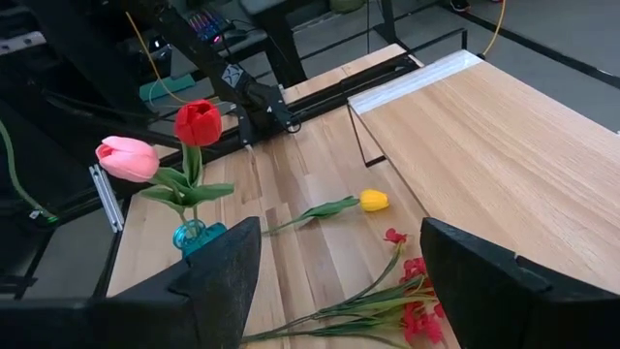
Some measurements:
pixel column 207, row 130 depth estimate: 230 mm
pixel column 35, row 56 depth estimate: 333 mm
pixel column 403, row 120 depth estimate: 413 mm
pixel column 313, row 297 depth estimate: 441 mm
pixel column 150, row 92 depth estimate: 3477 mm
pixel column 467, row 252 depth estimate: 78 mm
